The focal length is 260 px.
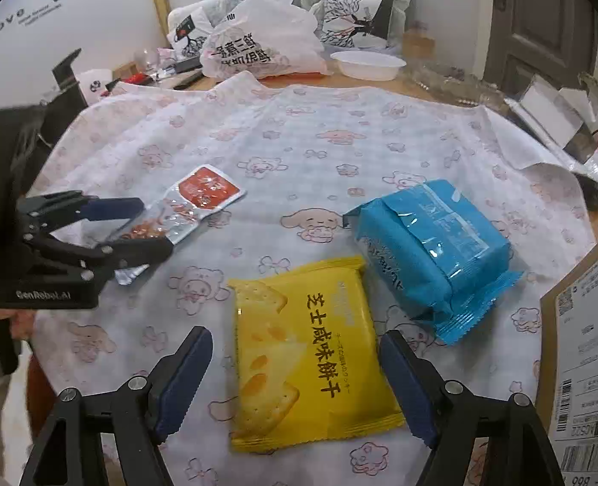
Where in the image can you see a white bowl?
[368, 64]

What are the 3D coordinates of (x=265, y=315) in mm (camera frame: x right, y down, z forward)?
(-16, 36, 127)

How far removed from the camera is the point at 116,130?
0.369m

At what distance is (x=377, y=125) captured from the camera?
277 millimetres

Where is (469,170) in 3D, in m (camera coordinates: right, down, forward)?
(0.138, -0.062, 0.177)

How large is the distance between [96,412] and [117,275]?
0.139m

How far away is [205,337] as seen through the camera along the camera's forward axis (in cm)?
9.6

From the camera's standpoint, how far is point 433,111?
0.304 meters

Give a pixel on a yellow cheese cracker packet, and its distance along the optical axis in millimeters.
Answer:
(310, 353), 113 millimeters

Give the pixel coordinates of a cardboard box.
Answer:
[593,357]

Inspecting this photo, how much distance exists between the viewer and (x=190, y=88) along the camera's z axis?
477 mm

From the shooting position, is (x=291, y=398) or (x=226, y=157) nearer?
(x=291, y=398)

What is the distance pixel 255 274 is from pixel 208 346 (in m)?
0.070

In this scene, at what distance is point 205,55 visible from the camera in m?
0.390

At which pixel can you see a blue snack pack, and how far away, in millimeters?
[430,254], 114 millimeters

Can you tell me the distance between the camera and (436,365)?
116 mm

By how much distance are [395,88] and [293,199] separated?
33.0 cm

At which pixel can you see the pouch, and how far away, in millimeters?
(190, 203), 205 millimeters

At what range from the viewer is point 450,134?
21.7 centimetres

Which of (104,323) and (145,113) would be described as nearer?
(104,323)

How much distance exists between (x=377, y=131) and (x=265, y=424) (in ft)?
0.946

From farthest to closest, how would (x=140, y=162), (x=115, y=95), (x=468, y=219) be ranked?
1. (x=115, y=95)
2. (x=140, y=162)
3. (x=468, y=219)
